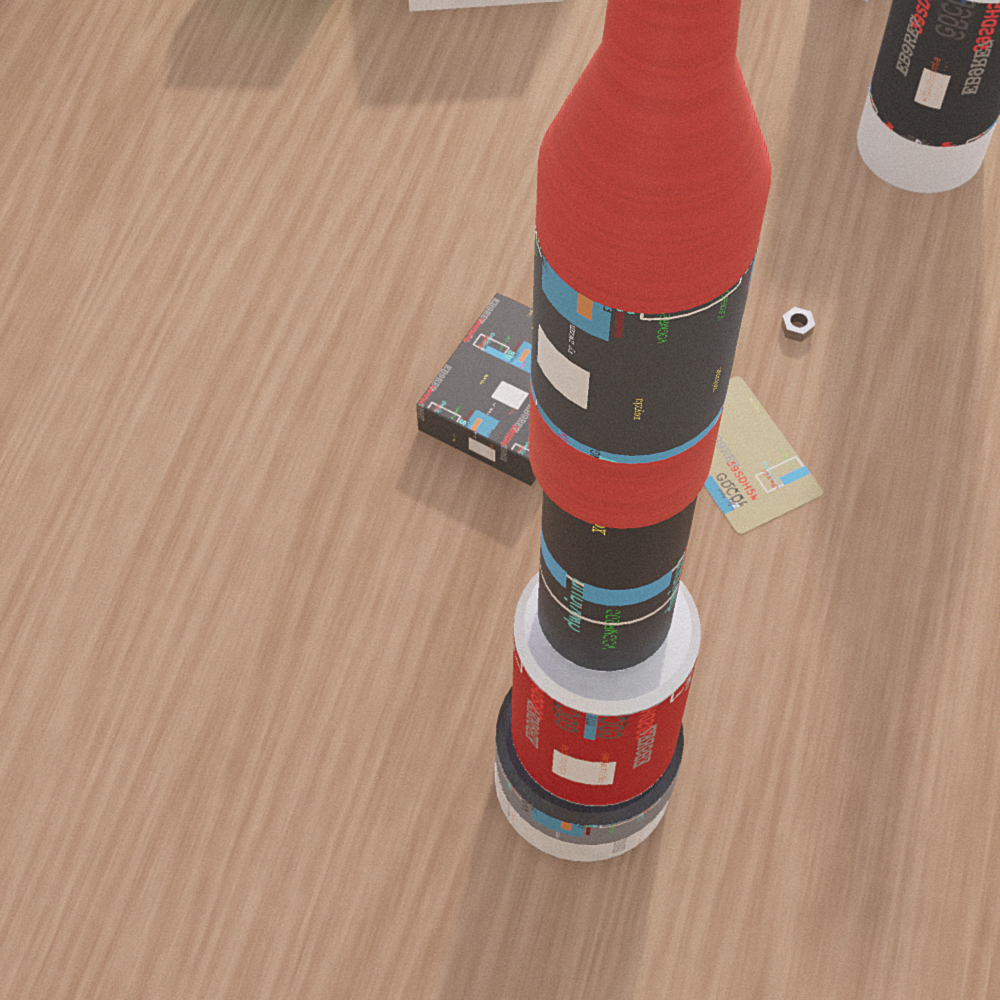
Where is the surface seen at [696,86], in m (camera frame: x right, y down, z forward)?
(0.045, -0.095, 0.396)

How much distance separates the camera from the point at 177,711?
854mm

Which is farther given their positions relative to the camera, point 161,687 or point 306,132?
point 306,132

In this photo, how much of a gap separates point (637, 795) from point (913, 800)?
16.0 centimetres

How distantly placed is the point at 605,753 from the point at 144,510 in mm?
328

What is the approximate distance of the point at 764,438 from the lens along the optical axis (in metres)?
0.93

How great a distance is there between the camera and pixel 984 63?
928 mm

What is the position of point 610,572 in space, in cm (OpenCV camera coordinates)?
(3.8, 2.5, 59.2)

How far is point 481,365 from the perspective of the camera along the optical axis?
92.5 centimetres

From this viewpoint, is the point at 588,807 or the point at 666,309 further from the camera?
the point at 588,807

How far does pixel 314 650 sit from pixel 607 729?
0.24 m

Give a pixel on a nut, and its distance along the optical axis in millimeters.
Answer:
(801, 318), 969 millimeters

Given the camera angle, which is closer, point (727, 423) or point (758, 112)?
point (727, 423)

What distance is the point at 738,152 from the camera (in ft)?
1.37

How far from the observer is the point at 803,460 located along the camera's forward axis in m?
0.93

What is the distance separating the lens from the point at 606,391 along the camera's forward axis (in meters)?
0.48

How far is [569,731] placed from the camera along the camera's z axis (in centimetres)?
68.6

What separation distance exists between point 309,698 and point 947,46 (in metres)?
0.48
